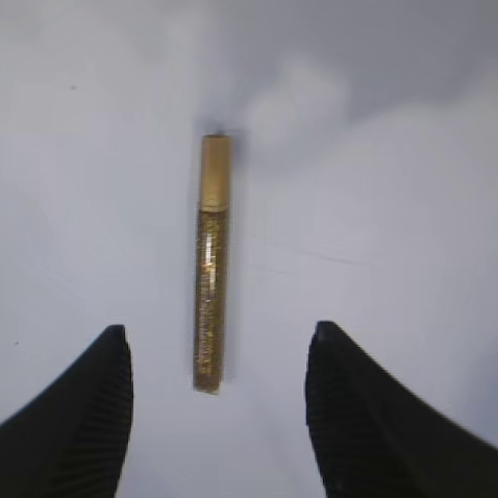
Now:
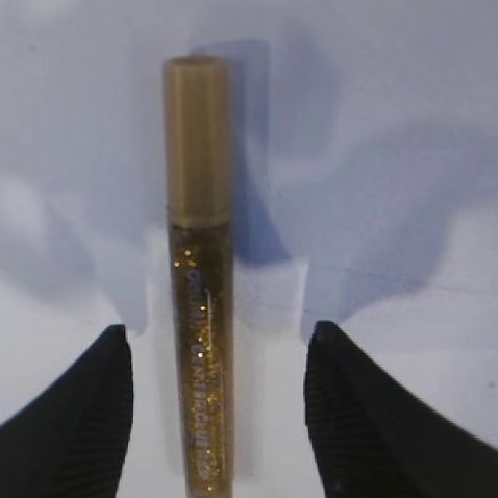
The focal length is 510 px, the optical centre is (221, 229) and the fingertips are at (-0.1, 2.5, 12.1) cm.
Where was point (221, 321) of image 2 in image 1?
[220, 262]
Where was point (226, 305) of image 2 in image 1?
[224, 253]
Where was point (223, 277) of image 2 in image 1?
[223, 239]
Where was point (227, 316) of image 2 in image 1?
[224, 259]
